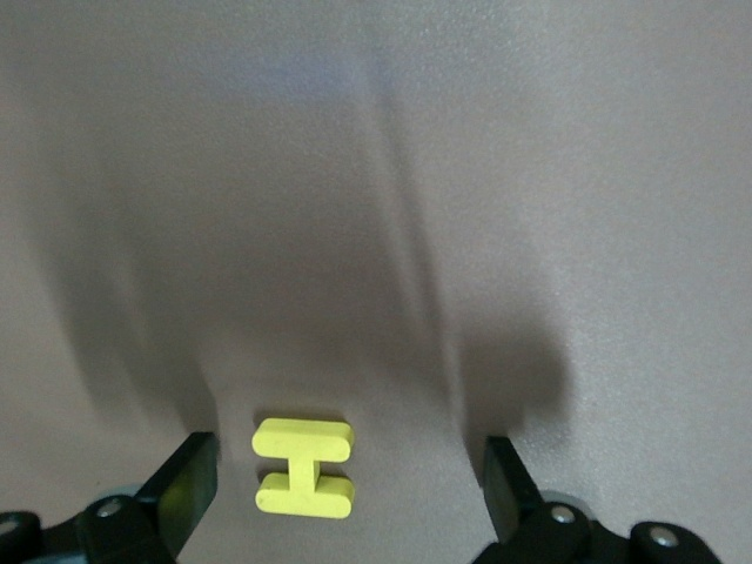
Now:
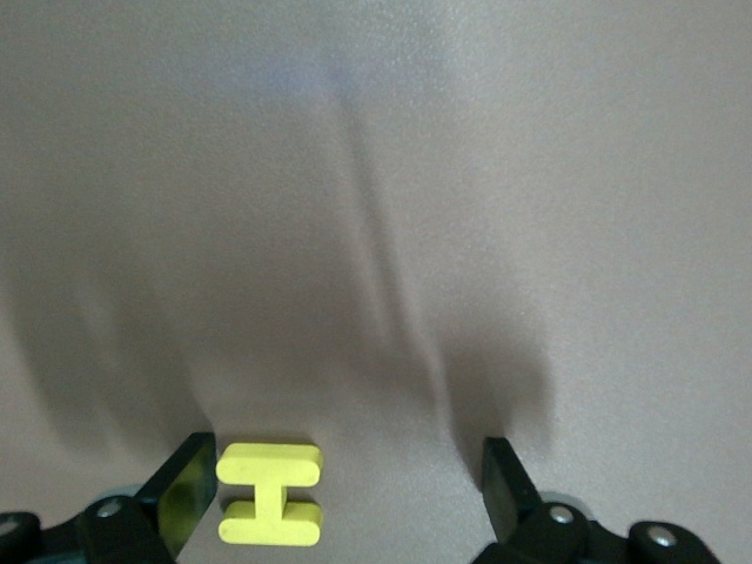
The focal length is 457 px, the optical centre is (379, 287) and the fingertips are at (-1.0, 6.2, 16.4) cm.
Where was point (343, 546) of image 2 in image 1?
[375, 520]
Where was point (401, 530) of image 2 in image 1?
[431, 507]
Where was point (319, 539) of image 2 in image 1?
[350, 513]
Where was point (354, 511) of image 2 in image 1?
[385, 486]
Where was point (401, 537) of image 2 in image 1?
[431, 514]
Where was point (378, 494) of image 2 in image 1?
[409, 471]
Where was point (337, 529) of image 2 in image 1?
[369, 503]
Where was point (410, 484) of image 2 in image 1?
[441, 463]
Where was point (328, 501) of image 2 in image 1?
[360, 476]
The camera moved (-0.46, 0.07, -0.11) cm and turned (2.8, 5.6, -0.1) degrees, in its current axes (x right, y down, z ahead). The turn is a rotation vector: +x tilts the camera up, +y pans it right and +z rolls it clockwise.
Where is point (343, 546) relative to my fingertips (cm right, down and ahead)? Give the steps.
In image 1: (375, 520)
Lens distortion: small
Corrected for the turn = (375, 520) rotated by (-2.8, -5.6, 0.1) degrees = (329, 550)
Disparity in x = 329 − 343 = -14 px
Pixels from centre = 329 − 379 = -50 px
Depth = (focal length × move right − pixels from centre × move ahead) / disparity = (457 × (-0.46) − (-50) × (-0.11)) / (-14) = (-210.22 − 5.5) / (-14) = -215.72 / (-14) = 15.4 cm
Right of the camera ≈ -1.2 cm
Down from the camera ≈ 8.9 cm
From the fingertips = (right, down, depth) − fingertips = (-1.2, 8.9, 15.4) − (-1.0, 6.2, 16.4) = (-0.2, 2.7, -1.0) cm
Would closing now pinch that exact spot? no
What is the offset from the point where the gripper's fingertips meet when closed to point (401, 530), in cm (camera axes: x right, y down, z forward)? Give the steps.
In image 1: (431, 507)
Lens distortion: small
Corrected for the turn = (431, 507) rotated by (-2.8, -5.6, 0.1) degrees = (386, 534)
Disparity in x = 386 − 401 = -15 px
Pixels from centre = 386 − 379 = 7 px
Depth = (focal length × move right − pixels from centre × move ahead) / disparity = (457 × (-0.46) − 7 × (-0.11)) / (-15) = (-210.22 − (-0.77)) / (-15) = -209.45 / (-15) = 14.0 cm
Right of the camera = (x − centre x) × depth / focal length = (401 − 379) × 14.0 / 457 = 0.7 cm
Down from the camera = (y − centre y) × depth / focal length = (530 − 287) × 14.0 / 457 = 7.4 cm
From the fingertips = (right, down, depth) − fingertips = (0.7, 7.4, 14.0) − (-1.0, 6.2, 16.4) = (1.7, 1.2, -2.4) cm
Would closing now pinch that exact spot? maybe
